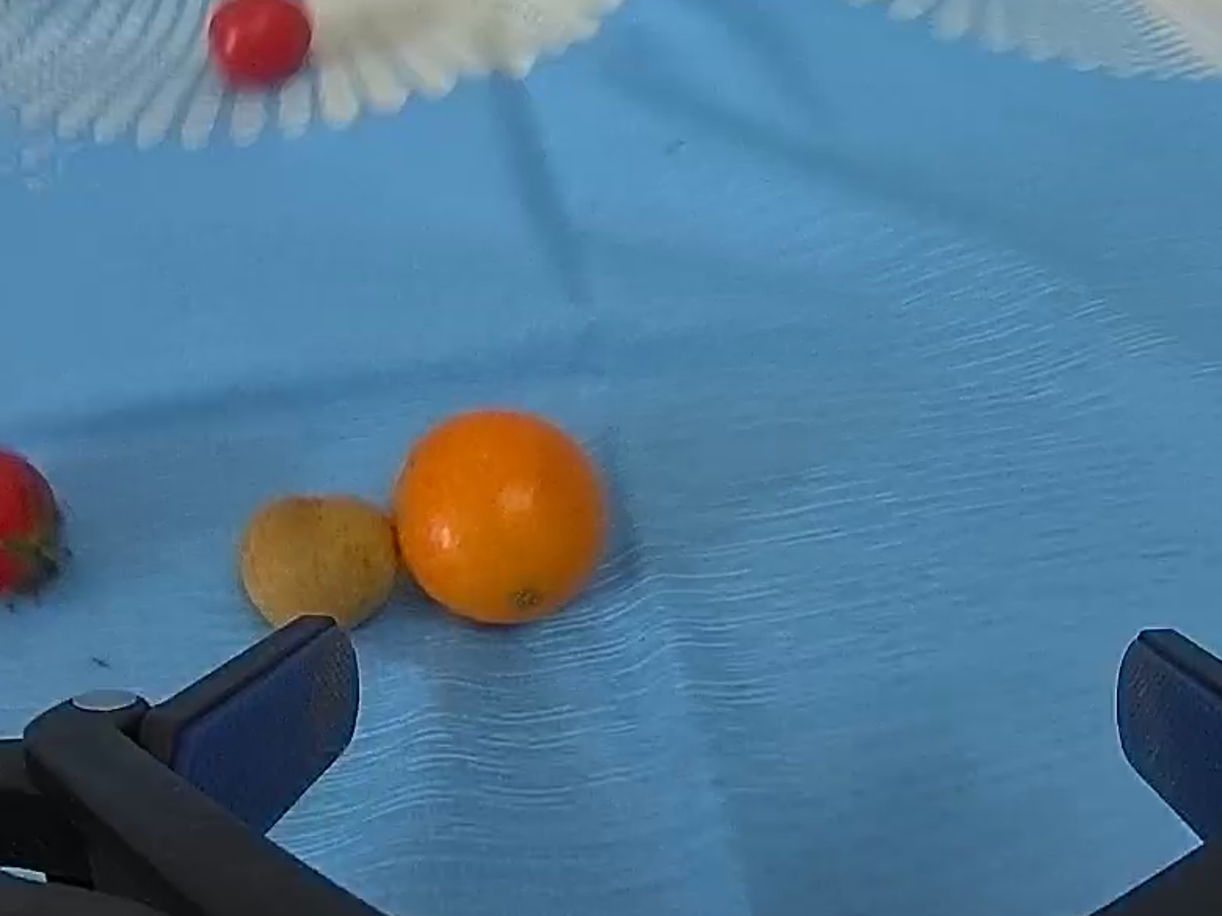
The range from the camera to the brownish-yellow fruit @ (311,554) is 19 centimeters.
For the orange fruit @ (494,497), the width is 4 centimeters.
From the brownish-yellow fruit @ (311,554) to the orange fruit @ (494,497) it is 3 centimeters.
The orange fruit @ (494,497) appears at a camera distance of 19 centimeters.
